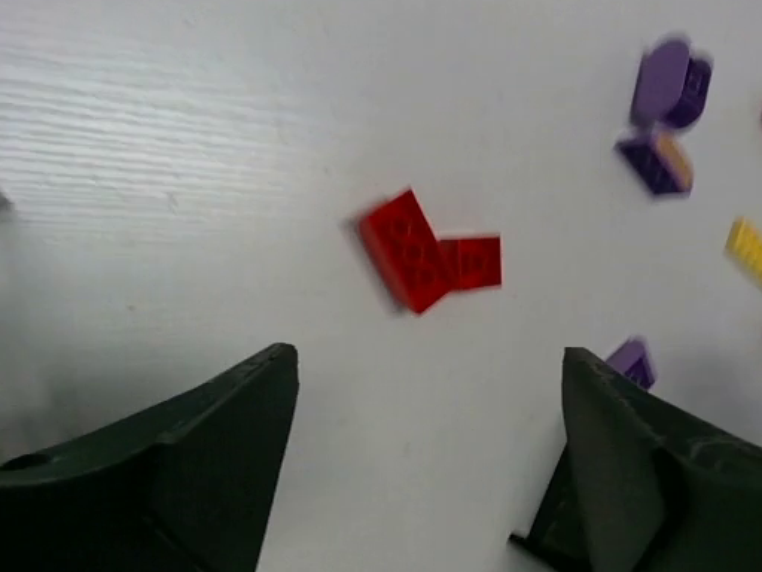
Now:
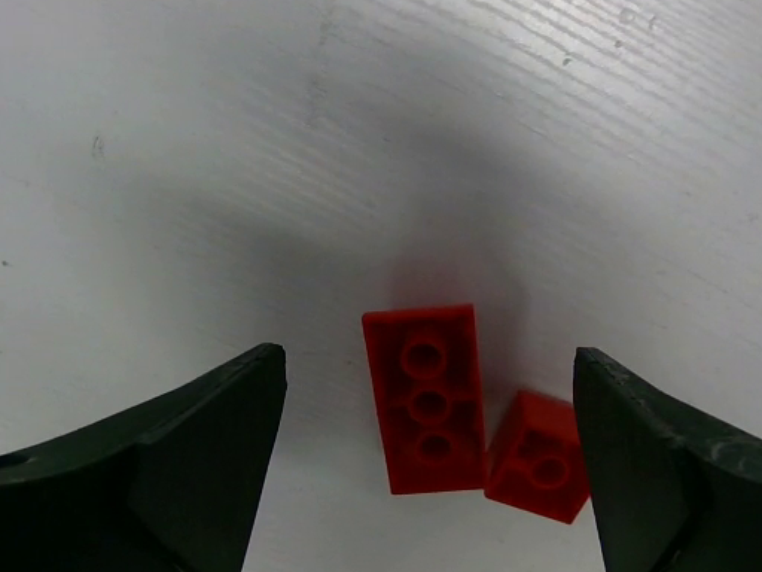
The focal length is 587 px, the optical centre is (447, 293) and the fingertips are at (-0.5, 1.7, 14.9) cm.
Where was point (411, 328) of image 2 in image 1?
[389, 210]
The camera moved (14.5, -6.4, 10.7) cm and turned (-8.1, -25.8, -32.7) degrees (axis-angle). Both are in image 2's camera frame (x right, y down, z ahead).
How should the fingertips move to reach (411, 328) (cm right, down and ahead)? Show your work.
Match in image 1: (389, 210)
Lens distortion: small
Corrected for the turn = (389, 210) rotated by (8.1, 25.8, 32.7) degrees = (738, 176)
Parallax in x = 738 - 411 = 327 px
Pixels from centre = 738 - 447 = 291 px
Depth = (focal length * move right - pixels from centre * move ahead) / parallax = (587 * 14.5 - 291 * 10.7) / 327 = (8511.5 - 3113.7) / 327 = 5397.8 / 327 = 16.5 cm
Right of the camera = (x - centre x) * depth / focal length = (411 - 447) * 16.5 / 587 = -1.0 cm
Down from the camera = (y - centre y) * depth / focal length = (328 - 293) * 16.5 / 587 = 1.0 cm
Offset = (right, down, depth) - fingertips = (-1.0, 1.0, 16.5) - (-0.5, 1.7, 14.9) = (-0.5, -0.7, 1.6) cm
Between the fingers? maybe
